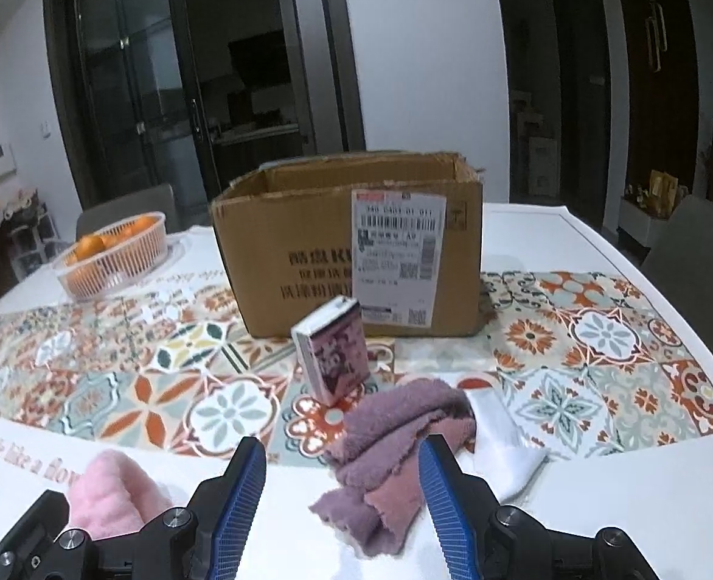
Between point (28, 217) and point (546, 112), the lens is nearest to point (28, 217).
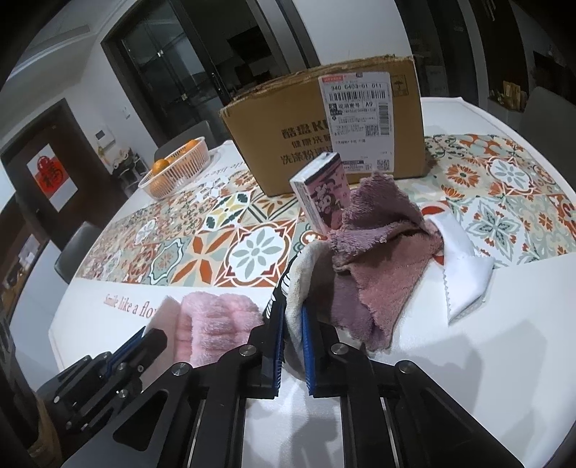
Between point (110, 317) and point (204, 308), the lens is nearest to point (204, 308).
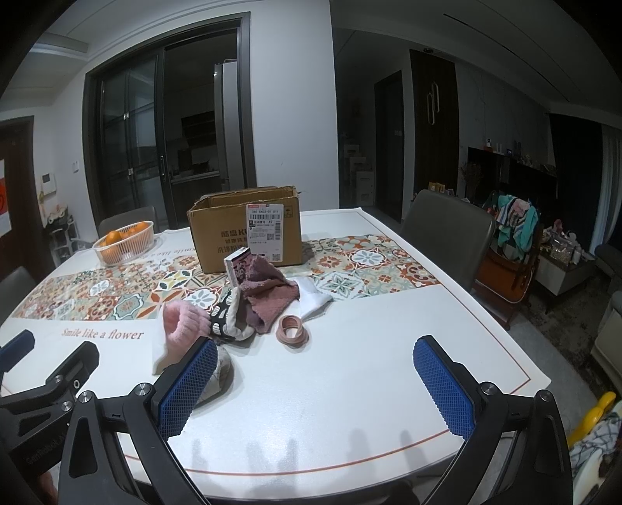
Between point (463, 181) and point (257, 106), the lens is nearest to point (257, 106).
